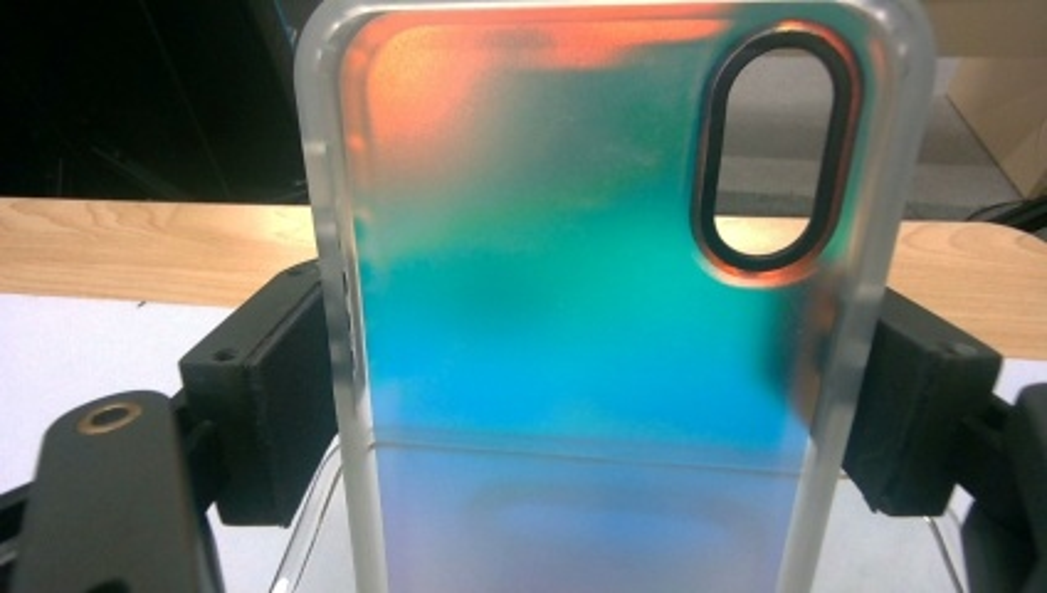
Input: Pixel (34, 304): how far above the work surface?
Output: 0.021 m.
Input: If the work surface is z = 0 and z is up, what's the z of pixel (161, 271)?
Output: 0.000 m.
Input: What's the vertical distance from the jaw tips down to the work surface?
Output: 0.095 m.
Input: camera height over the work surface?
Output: 0.179 m.
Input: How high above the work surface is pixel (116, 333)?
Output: 0.021 m.
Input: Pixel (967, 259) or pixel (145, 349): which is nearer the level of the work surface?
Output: Pixel (967, 259).
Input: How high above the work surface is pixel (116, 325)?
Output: 0.021 m.
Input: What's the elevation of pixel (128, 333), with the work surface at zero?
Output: 0.021 m.
